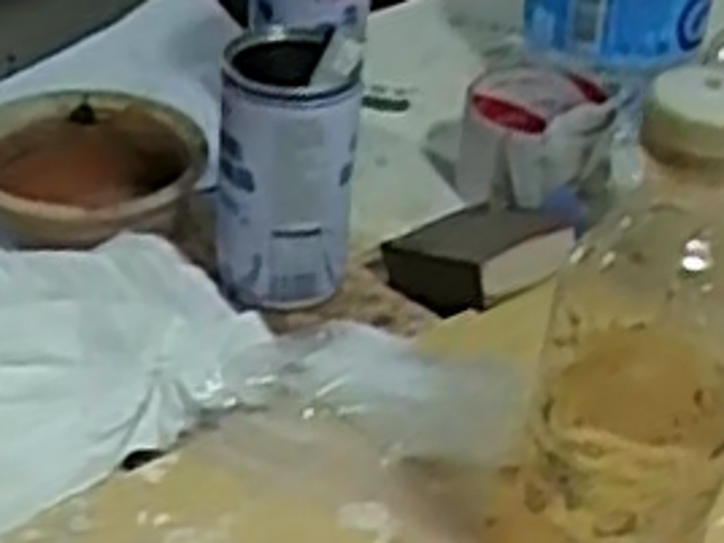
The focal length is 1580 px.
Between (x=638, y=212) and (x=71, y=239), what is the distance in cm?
33.5

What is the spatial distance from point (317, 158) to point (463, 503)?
0.179 metres

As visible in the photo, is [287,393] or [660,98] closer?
[660,98]

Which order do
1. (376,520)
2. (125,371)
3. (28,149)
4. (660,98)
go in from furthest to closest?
(28,149), (125,371), (376,520), (660,98)

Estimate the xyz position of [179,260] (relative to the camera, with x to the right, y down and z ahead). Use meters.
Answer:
(-0.092, -0.005, 0.792)

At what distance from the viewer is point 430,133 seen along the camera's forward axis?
919mm

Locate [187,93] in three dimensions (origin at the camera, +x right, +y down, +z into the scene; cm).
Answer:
(-10.2, -10.4, 92.2)

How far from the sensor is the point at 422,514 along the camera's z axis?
0.632 meters

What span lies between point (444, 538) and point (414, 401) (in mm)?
60

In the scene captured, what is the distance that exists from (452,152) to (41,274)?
0.834ft

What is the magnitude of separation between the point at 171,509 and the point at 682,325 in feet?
0.764

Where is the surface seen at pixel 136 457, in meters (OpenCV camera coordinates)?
(-0.096, 0.079, 0.666)

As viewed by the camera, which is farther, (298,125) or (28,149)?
(28,149)

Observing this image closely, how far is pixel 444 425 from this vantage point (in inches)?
25.20

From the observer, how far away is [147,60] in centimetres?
101.5

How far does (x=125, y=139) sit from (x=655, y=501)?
15.97 inches

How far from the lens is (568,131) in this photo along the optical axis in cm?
80.9

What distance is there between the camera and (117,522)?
624 mm

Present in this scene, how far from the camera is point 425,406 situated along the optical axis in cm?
64.4

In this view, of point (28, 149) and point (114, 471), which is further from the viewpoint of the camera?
point (28, 149)

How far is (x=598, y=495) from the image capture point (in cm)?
55.5

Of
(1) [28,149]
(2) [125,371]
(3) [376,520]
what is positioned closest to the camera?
(3) [376,520]

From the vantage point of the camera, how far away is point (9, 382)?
0.700m
